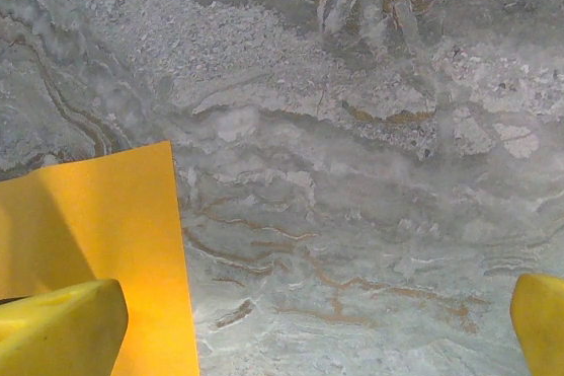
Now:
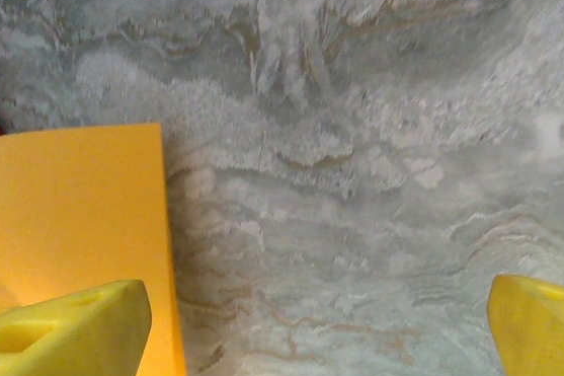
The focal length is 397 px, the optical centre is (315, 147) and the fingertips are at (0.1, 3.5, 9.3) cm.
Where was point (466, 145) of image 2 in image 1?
out of view
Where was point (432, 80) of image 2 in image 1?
[540, 45]
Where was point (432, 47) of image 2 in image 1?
[545, 9]
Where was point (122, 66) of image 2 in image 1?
out of view
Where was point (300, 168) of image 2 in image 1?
[369, 121]
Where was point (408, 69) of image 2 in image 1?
[513, 29]
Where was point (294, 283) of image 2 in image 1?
[347, 242]
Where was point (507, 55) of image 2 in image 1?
out of view
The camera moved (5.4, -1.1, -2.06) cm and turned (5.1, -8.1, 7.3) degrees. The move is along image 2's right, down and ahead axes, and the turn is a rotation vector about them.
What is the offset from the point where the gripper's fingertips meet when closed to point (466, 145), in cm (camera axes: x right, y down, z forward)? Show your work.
Same point in image 1: out of view, so can't triangulate
Depth by eye ≈ 15.3 cm
Right of the camera = (x - centre x) * depth / focal length = (466 - 315) * 15.3 / 397 = 5.8 cm
Down from the camera = (y - centre y) * depth / focal length = (145 - 147) * 15.3 / 397 = -0.1 cm
Offset = (right, down, depth) - fingertips = (5.8, -0.1, 15.3) - (0.1, 3.5, 9.3) = (5.7, -3.6, 6.0) cm
Would the fingertips close on that exact spot? no
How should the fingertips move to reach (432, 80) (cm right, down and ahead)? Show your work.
Same point in image 1: (540, 45)
Lens distortion: small
With the camera's turn undone = (540, 45) rotated by (-5.1, 8.1, -7.3) degrees = (600, 41)
Disparity in x = 600 - 432 = 168 px
Pixels from centre = 600 - 315 = 285 px
Depth = (focal length * move right - pixels from centre * move ahead) / disparity = (397 * 5.4 - 285 * (-2.06)) / 168 = (2143.8 - (-587.1)) / 168 = 2730.9 / 168 = 16.3 cm
Right of the camera = (x - centre x) * depth / focal length = (432 - 315) * 16.3 / 397 = 4.8 cm
Down from the camera = (y - centre y) * depth / focal length = (80 - 147) * 16.3 / 397 = -2.8 cm
Offset = (right, down, depth) - fingertips = (4.8, -2.8, 16.3) - (0.1, 3.5, 9.3) = (4.7, -6.3, 7.0) cm
Would the fingertips close on that exact spot? no
